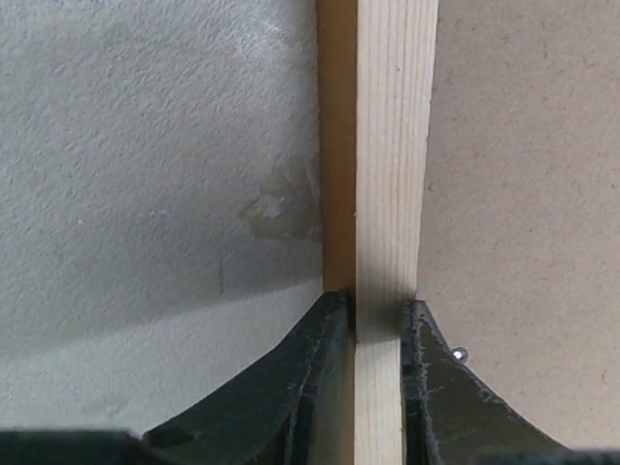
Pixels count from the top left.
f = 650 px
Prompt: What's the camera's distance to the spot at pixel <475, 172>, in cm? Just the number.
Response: 14.7

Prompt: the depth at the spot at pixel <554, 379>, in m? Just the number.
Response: 0.210

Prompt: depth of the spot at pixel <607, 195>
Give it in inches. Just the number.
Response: 6.6

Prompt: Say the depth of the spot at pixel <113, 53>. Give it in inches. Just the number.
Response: 4.5

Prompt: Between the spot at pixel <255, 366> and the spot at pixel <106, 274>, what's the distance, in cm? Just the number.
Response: 5.1

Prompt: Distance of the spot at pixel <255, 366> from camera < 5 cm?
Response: no

